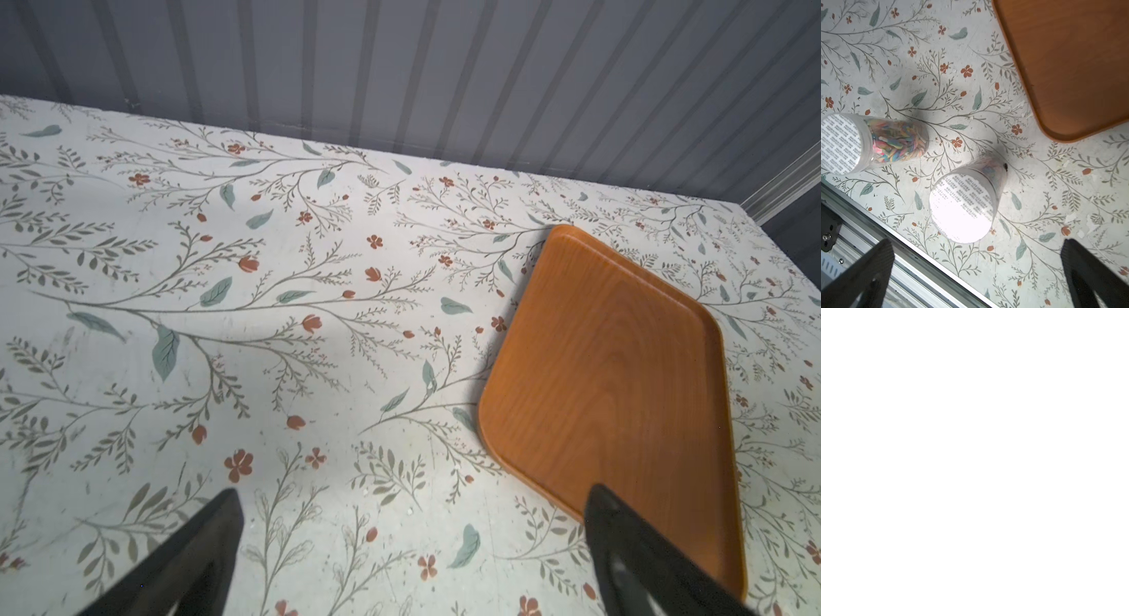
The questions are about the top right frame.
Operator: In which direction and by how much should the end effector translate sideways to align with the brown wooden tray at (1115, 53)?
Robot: Right by 156 mm
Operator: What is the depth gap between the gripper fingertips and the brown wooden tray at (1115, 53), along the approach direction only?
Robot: 166 mm
